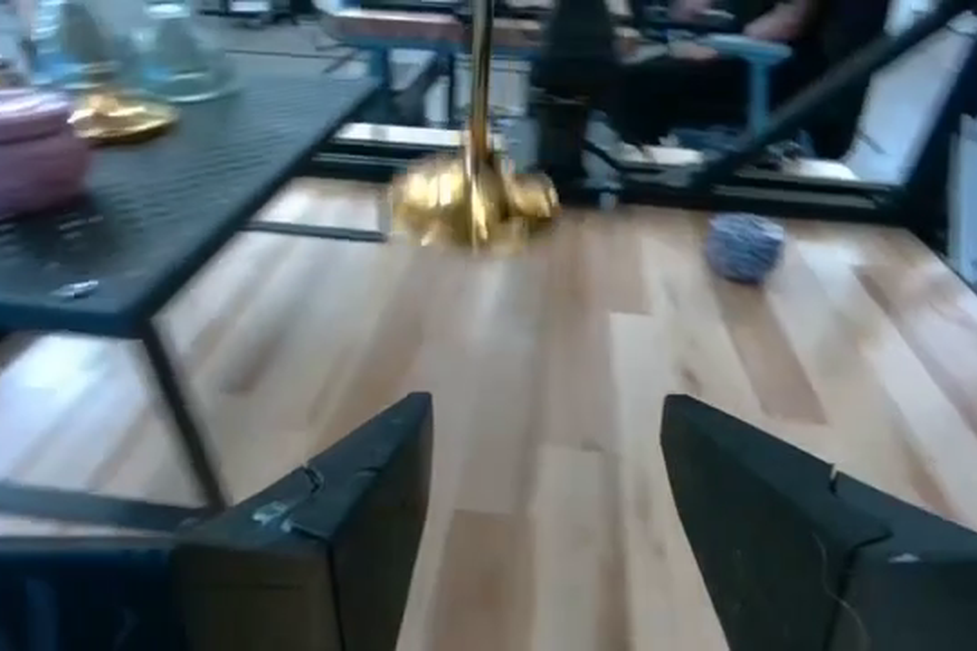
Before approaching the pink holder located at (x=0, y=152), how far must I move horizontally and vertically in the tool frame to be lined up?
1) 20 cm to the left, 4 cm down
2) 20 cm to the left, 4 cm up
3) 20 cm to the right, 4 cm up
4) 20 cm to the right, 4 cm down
2
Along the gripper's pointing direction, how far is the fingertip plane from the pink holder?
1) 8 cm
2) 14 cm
2
